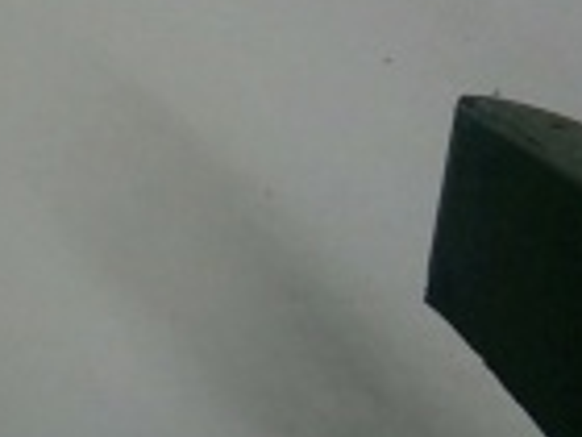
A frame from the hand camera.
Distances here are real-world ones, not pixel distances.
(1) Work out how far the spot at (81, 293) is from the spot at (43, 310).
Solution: 0.3 in
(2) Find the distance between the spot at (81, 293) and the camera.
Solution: 5.9 in
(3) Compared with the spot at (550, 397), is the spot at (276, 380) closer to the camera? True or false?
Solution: false
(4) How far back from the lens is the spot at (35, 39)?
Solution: 6.6 in
